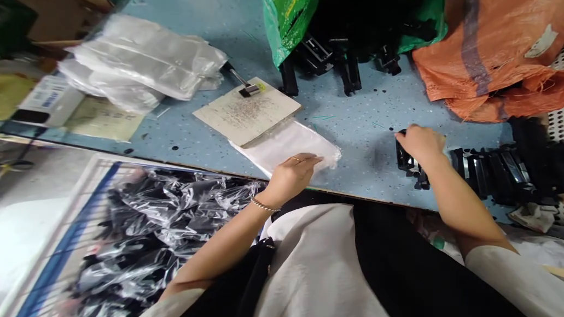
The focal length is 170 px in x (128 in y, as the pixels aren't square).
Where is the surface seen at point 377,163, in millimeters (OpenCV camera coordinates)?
(232, 19, 383)

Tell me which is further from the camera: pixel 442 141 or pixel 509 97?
pixel 509 97

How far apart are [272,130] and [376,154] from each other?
26.8 cm

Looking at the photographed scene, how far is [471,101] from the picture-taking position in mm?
325

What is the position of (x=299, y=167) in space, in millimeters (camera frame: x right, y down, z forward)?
(34, 21, 320)

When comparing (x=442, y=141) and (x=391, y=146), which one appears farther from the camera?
(x=391, y=146)

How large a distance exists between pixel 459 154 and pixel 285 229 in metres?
0.516

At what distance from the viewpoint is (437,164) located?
0.259 m

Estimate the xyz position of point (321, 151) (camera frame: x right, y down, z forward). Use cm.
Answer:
(9.1, -2.1, 39.7)

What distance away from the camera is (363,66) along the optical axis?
437 millimetres

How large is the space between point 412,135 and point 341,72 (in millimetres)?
294

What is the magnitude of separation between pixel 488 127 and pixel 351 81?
0.429 m

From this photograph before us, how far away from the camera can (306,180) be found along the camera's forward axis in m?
0.334

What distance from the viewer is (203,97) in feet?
1.622

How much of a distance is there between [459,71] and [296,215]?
2.104 feet

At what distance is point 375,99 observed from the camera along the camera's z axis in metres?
0.415

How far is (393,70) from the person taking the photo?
0.405m

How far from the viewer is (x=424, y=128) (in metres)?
0.285

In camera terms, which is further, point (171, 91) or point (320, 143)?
point (171, 91)

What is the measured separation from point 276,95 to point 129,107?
0.317 meters

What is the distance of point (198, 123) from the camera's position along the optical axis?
490 millimetres
